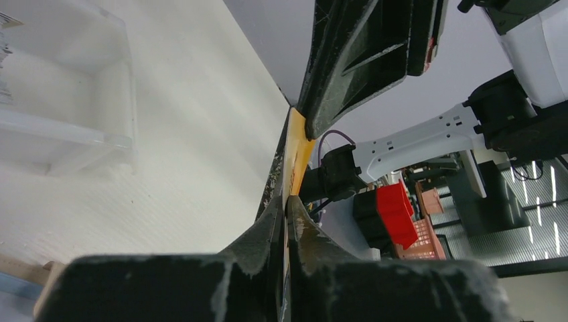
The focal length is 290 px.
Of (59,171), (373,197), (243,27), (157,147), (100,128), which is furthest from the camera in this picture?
(373,197)

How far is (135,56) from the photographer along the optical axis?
0.350m

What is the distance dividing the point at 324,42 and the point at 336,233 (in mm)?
614

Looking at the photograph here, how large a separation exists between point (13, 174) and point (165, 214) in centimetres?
13.4

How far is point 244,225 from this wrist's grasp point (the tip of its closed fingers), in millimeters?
296

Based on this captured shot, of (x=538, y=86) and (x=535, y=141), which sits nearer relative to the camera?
(x=538, y=86)

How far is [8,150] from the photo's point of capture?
0.683ft

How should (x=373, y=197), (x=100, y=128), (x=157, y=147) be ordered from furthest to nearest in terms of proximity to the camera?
(x=373, y=197) > (x=157, y=147) > (x=100, y=128)

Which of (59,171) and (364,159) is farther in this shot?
(364,159)

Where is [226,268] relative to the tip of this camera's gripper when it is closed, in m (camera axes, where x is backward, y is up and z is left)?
(0.117, 0.007, 0.005)

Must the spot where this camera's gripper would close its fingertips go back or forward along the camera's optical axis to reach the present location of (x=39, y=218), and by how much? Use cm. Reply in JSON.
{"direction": "forward", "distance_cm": 7.0}

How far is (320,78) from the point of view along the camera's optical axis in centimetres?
14.5

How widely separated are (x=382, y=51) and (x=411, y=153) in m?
0.341

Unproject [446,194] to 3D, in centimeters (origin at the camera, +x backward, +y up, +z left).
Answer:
(-331.8, -37.2, -181.9)

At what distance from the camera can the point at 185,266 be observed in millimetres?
33

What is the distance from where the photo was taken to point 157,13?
0.409 metres

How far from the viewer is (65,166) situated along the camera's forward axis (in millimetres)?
231

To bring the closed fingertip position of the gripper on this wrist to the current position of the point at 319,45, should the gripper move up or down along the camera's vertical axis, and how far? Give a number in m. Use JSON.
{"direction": "up", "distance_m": 0.078}

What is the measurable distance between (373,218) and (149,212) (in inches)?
25.56

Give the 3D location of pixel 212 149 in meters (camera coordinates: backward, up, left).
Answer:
(-0.420, 0.017, 0.110)

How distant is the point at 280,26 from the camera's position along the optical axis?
67.7 centimetres

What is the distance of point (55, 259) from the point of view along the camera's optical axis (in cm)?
22.0

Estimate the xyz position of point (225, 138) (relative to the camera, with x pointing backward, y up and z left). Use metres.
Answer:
(-0.457, 0.037, 0.100)

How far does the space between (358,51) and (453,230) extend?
367.8cm

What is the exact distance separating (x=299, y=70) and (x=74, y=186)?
0.601 m

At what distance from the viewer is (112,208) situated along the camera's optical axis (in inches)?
10.61

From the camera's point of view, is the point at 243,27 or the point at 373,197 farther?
the point at 373,197
